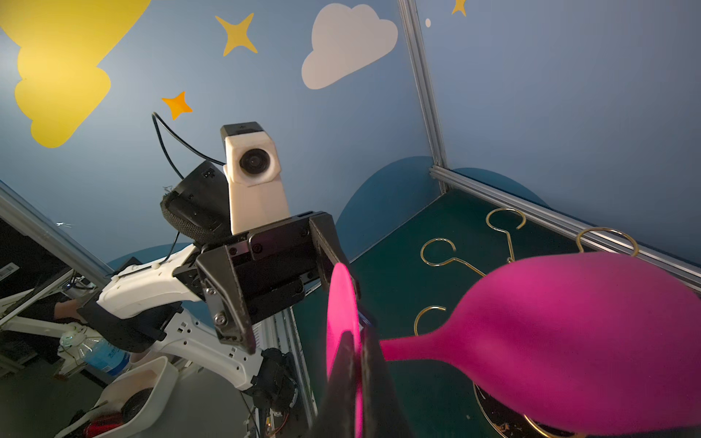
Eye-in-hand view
spatial distance point x=464, y=146 to point x=426, y=100 (cm)	19
point x=133, y=345/point x=464, y=146 closer to camera	point x=133, y=345
estimated depth of point x=426, y=100 (cm)	81
range delta point x=168, y=35 minus point x=294, y=254 (cm)	32
point x=600, y=70 vs point x=370, y=278 farther	point x=370, y=278
distance point x=294, y=254 to point x=133, y=345 (cm)	41
dist point x=600, y=70 to point x=168, y=35 (cm)	83
